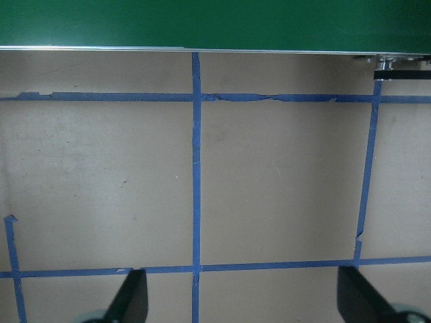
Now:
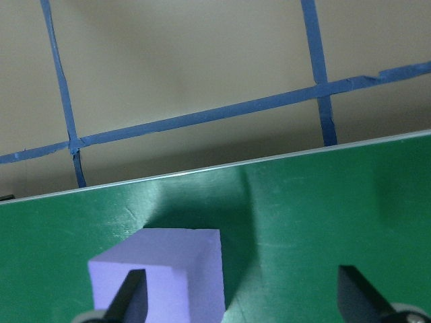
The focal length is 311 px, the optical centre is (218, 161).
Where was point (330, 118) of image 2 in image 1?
out of view
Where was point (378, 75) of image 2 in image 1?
out of view
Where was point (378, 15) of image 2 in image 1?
out of view
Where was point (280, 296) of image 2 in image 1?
out of view
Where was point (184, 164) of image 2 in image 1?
out of view
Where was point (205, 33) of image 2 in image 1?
out of view
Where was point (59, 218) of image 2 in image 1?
out of view
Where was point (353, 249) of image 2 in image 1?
out of view
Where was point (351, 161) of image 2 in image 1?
out of view
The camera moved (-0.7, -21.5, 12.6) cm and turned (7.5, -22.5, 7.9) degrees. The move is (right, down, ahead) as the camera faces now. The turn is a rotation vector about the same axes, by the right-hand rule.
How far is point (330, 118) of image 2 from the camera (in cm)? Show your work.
Match in image 1: out of view, so can't triangulate
Estimated depth ≈ 25.1 cm
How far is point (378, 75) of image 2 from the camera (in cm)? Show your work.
Match in image 1: out of view, so can't triangulate
Estimated depth ≈ 23.9 cm
